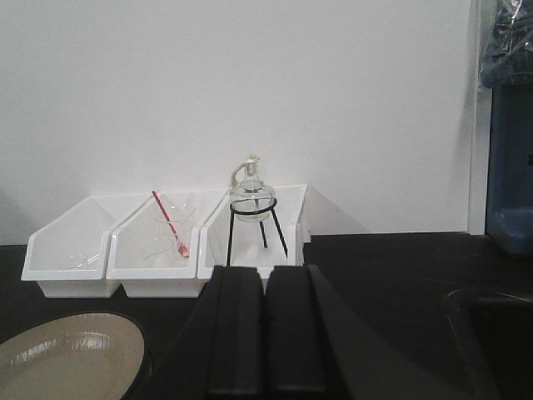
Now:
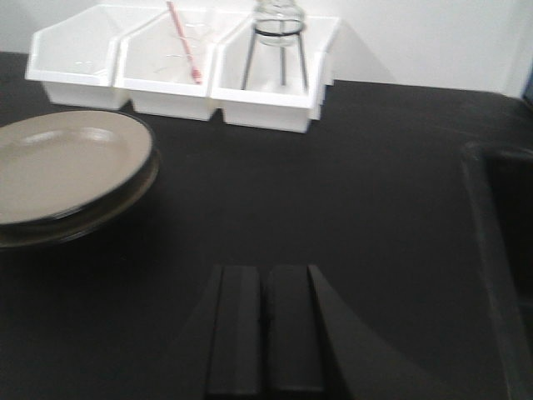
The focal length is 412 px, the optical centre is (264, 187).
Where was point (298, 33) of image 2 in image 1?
[272, 208]
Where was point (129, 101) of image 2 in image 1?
[121, 286]
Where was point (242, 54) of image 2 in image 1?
[224, 230]
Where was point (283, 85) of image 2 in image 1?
[265, 247]
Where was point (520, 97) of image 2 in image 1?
[483, 235]
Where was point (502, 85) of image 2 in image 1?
[465, 224]
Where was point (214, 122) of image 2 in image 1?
[204, 298]
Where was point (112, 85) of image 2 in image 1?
[104, 277]
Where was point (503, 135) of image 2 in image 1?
[477, 278]
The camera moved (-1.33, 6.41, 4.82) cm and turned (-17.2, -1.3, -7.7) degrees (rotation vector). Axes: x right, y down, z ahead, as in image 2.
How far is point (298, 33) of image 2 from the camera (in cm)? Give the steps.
Same point in image 1: (272, 208)
Lens distortion: small
Without the rotation = (272, 208) rotated by (17.2, 1.3, 7.7) degrees = (287, 84)
Parallax in y = 84 - 33 = 51 px
Pixels from centre = 84 - 187 = -103 px
Depth = (focal length · move down - pixels from centre · move ahead) / parallax = (412 · 6.41 - (-103) · 4.82) / 51 = (2640.92 - (-496.46)) / 51 = 3137.38 / 51 = 61.5 cm
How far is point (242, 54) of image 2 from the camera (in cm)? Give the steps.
Same point in image 1: (224, 230)
Lens distortion: small
Without the rotation = (224, 230) rotated by (17.2, 1.3, 7.7) degrees = (236, 100)
Parallax in y = 100 - 54 = 46 px
Pixels from centre = 100 - 187 = -87 px
Depth = (focal length · move down - pixels from centre · move ahead) / parallax = (412 · 6.41 - (-87) · 4.82) / 46 = (2640.92 - (-419.34)) / 46 = 3060.26 / 46 = 66.5 cm
